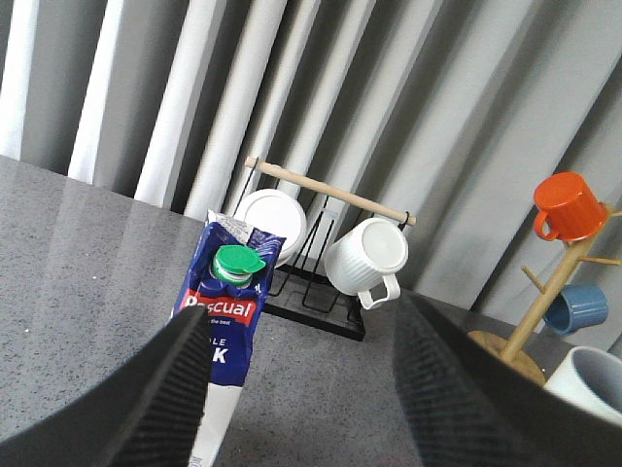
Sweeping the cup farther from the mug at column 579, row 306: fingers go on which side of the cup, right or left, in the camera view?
right
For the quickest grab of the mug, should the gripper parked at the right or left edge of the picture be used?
right
